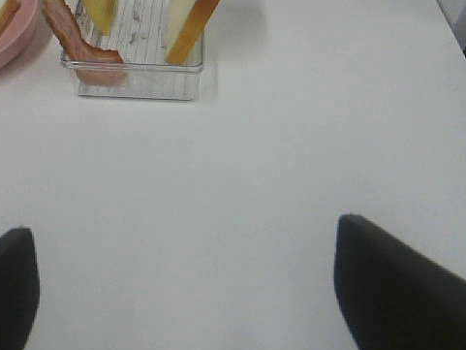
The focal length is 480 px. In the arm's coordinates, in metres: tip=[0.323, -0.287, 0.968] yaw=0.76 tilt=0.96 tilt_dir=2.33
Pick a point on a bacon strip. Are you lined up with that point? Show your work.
Bacon strip: at (55, 10)
Spot straight below the gripper: below the image
Error right in the image ≈ -0.104 m
Error up in the image ≈ 0.292 m
Image right, in the arm's axes = (cos(yaw), sin(yaw)) = (cos(0.76), sin(0.76)) = (0.725, 0.689)
Image up, in the arm's axes = (-sin(yaw), cos(yaw)) = (-0.689, 0.725)
Move = error right × image right + error up × image up = -0.104 × (0.725, 0.689) + 0.292 × (-0.689, 0.725) = (-0.277, 0.140) m
Target = tip + move = (0.323, -0.287) + (-0.277, 0.140) = (0.046, -0.147) m
Length of the move = √((-0.277)² + 0.140²) = 0.310 m
Lined up (within 0.02 m)? 0.310 ≥ 0.02, so no
